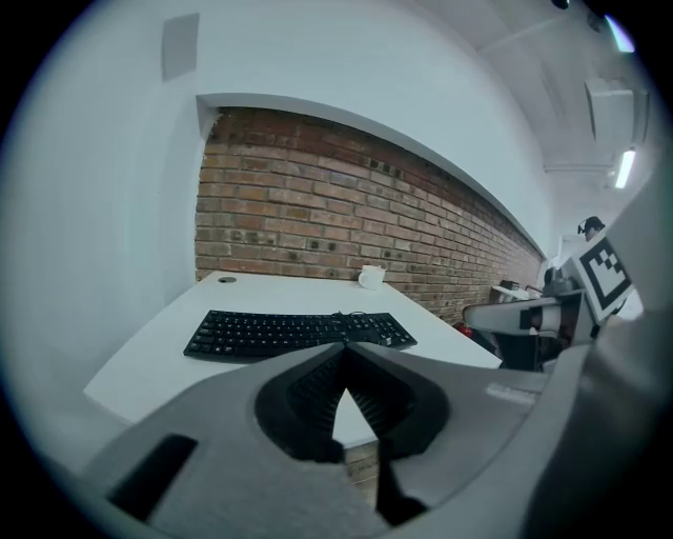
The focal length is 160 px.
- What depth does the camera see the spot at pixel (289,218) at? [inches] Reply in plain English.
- The spot at pixel (289,218) sits 23.5 inches from the camera.
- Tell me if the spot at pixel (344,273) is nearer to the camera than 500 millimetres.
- No
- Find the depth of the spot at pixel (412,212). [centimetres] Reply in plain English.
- From where the picture was taken, the spot at pixel (412,212) is about 75.0 centimetres away.
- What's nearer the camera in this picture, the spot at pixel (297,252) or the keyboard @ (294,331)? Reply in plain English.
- From the camera's viewpoint, the closer of the spot at pixel (297,252) and the keyboard @ (294,331) is the keyboard @ (294,331).
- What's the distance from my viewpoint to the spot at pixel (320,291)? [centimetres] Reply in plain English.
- From the lens, the spot at pixel (320,291) is about 55.7 centimetres away.
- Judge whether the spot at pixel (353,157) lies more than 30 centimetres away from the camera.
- Yes
